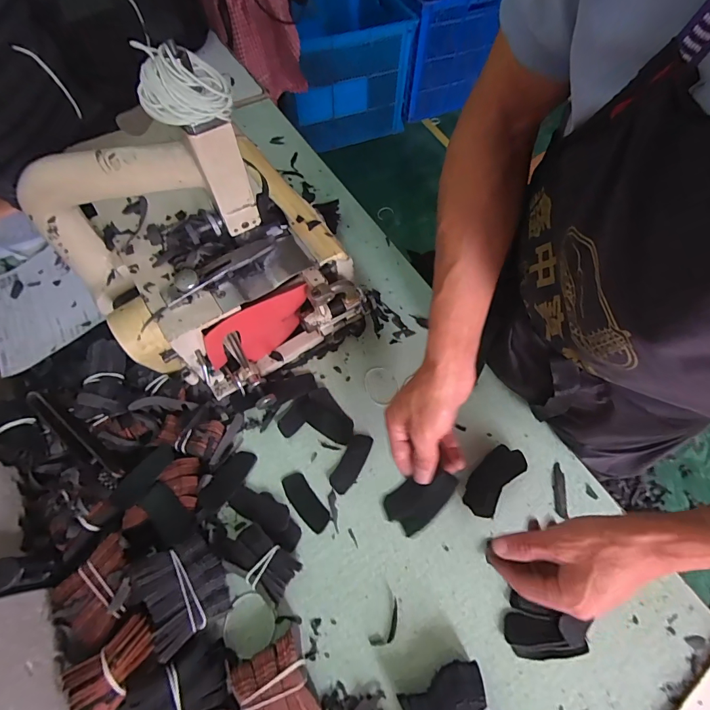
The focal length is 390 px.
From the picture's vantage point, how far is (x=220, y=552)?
0.43 metres

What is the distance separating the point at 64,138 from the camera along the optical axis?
500mm

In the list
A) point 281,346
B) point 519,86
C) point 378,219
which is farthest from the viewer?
point 378,219

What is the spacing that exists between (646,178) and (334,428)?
0.40 metres

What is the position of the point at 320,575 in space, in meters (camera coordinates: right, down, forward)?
(-0.034, 0.230, 0.436)

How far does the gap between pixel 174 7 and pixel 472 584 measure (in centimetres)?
113.6

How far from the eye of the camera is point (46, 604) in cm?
40.3

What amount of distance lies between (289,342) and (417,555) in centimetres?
29.4

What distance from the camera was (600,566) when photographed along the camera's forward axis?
309mm

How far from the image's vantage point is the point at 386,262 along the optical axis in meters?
0.60

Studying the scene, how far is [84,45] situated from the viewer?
50.9cm

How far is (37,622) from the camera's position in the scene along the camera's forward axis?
38.4 centimetres

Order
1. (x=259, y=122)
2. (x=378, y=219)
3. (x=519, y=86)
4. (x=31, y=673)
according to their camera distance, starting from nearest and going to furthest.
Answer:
(x=519, y=86) < (x=31, y=673) < (x=259, y=122) < (x=378, y=219)

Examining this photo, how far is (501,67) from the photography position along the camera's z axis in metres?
0.28

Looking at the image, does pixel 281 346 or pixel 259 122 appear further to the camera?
pixel 259 122

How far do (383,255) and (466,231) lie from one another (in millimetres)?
280

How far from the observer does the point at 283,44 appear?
2.905ft

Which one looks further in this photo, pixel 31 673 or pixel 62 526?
pixel 62 526

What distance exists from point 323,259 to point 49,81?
15.65 inches

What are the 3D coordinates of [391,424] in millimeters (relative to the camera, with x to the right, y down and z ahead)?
(38, 68, 397)

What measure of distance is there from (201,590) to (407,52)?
1834 millimetres

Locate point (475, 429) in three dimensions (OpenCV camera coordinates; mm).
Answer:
(154, 92, 493)

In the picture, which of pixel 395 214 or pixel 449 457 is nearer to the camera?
pixel 449 457
